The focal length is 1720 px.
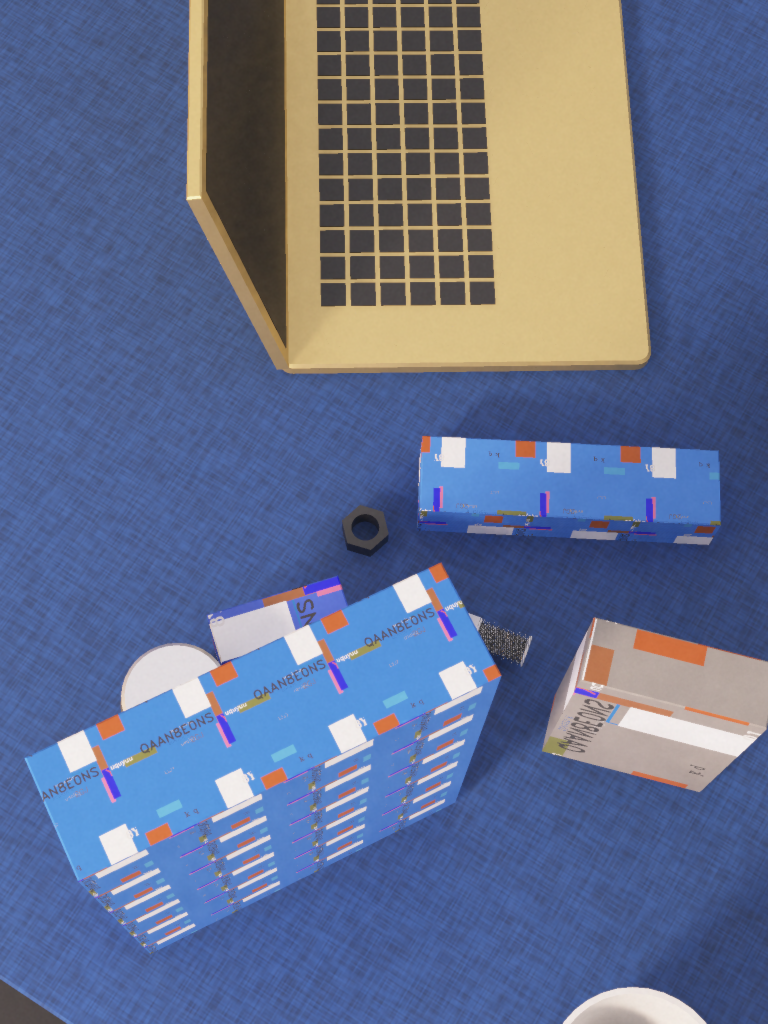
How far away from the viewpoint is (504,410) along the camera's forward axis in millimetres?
1086

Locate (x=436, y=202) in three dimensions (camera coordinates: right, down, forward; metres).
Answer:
(0.034, -0.201, 1.122)

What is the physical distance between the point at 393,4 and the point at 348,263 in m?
0.200

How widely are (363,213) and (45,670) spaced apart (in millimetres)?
356

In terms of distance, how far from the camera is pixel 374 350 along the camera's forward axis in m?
1.084

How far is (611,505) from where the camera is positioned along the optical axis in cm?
102.7

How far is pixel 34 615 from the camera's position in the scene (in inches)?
40.62

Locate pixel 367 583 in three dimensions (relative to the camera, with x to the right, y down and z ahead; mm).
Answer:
(-10, 43, 1045)

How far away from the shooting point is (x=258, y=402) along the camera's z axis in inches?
42.64

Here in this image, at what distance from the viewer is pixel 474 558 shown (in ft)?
3.451

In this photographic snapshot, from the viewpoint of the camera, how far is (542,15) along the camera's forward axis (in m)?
1.174

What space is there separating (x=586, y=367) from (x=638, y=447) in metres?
0.077

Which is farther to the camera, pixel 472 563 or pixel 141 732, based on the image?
pixel 472 563

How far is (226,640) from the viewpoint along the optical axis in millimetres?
943

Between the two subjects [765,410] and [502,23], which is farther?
[502,23]

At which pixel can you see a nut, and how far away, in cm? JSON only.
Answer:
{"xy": [365, 517], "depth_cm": 105.1}

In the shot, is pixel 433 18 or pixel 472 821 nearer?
pixel 472 821

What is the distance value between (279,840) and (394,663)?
15.3 centimetres
